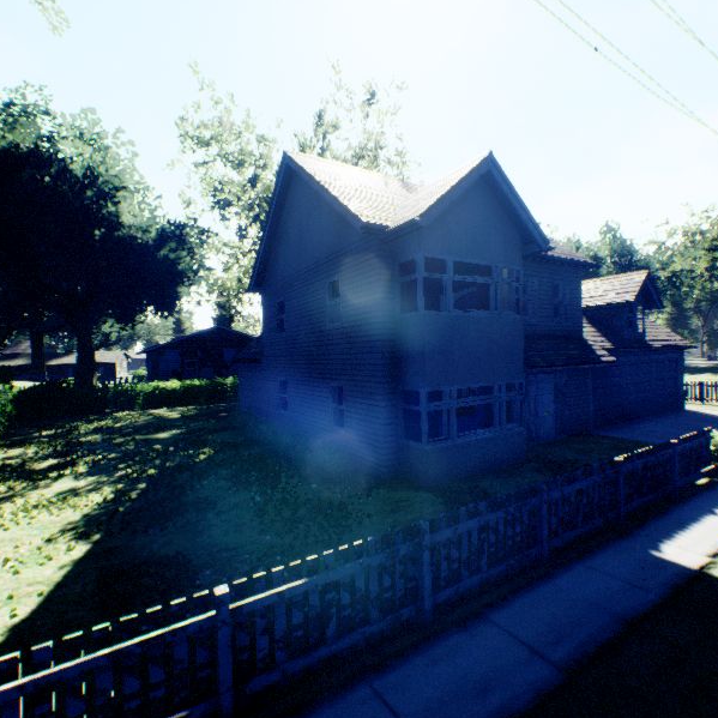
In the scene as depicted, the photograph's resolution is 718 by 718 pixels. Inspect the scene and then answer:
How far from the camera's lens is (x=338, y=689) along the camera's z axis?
3.89m

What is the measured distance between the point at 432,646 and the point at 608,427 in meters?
15.9

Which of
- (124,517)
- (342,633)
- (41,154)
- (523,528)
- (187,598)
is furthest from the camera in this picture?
(41,154)

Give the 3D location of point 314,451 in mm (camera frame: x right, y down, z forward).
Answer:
(-1337, 2756, 11477)

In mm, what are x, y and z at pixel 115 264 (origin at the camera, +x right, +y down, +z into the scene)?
(-22383, -8730, 34835)

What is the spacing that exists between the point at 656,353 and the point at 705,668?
19.6 meters

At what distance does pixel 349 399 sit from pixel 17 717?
31.7ft

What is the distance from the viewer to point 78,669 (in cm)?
302

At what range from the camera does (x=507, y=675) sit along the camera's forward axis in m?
4.03

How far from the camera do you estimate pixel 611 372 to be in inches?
684

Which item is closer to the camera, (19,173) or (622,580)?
(622,580)

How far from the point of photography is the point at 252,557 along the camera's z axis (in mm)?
6667

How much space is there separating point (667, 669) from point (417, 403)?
6.99 m

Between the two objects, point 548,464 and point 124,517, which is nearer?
point 124,517

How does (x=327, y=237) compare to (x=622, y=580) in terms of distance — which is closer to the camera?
(x=622, y=580)

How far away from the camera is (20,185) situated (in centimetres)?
2832

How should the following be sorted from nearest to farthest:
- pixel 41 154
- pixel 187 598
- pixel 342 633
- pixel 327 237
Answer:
pixel 342 633 → pixel 187 598 → pixel 327 237 → pixel 41 154

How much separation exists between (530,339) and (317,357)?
770cm

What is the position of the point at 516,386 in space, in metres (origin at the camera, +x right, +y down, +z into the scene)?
(5.56, 0.97, 13.72)

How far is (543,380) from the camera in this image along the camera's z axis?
14.6 metres

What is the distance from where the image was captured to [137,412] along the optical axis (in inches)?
1007

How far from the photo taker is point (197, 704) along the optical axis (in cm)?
386

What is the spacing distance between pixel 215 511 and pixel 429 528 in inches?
227
